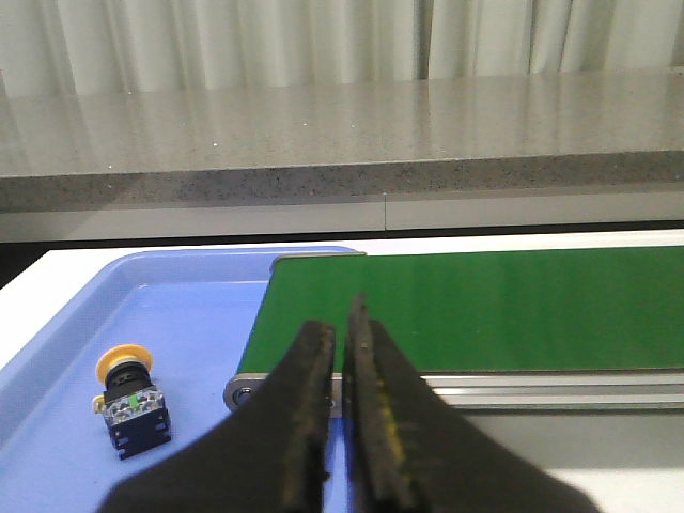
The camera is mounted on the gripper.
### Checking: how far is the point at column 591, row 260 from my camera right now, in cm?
40.5 cm

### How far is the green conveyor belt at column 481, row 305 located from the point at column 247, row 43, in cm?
94.5 cm

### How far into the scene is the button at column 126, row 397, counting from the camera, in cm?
34.7 cm

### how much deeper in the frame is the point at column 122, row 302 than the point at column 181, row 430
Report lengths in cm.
15.8 cm

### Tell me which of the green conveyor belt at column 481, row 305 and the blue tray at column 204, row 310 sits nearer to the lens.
The green conveyor belt

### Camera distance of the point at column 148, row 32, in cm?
108.7 cm

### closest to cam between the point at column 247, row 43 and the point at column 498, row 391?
The point at column 498, row 391

